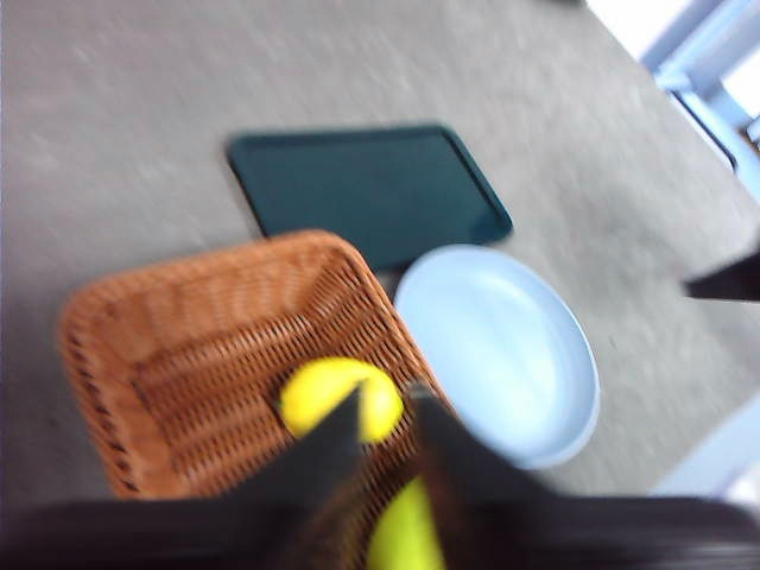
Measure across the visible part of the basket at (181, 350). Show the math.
True size: about 19.6 cm
Edges: (84, 416), (385, 295)
Size in pixels = sqrt((385 - 84)^2 + (416 - 295)^2) = 324 px
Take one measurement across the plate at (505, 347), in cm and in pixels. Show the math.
True size: about 20.8 cm
Edges: (447, 246), (569, 457)
Size in pixels = sqrt((569 - 447)^2 + (457 - 246)^2) = 244 px
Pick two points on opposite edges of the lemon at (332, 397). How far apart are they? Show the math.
True size: about 7.7 cm
Edges: (280, 393), (401, 404)
Size in pixels = sqrt((401 - 280)^2 + (404 - 393)^2) = 121 px
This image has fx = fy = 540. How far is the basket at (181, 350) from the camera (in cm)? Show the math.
Distance = focal length * true size / size in pixels = 540 * 19.6 / 324 = 32.7 cm
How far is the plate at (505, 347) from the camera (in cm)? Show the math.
Distance = focal length * true size / size in pixels = 540 * 20.8 / 244 = 46.0 cm
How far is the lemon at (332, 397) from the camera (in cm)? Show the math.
Distance = focal length * true size / size in pixels = 540 * 7.7 / 121 = 34.4 cm
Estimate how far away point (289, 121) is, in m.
0.528
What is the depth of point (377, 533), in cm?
29.6
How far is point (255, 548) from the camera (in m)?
0.053
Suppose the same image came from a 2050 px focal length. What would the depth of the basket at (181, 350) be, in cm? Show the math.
Distance = focal length * true size / size in pixels = 2050 * 19.6 / 324 = 124.0 cm
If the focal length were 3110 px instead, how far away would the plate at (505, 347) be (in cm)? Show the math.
Distance = focal length * true size / size in pixels = 3110 * 20.8 / 244 = 265.1 cm
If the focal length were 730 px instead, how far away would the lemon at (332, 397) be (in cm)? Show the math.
Distance = focal length * true size / size in pixels = 730 * 7.7 / 121 = 46.5 cm
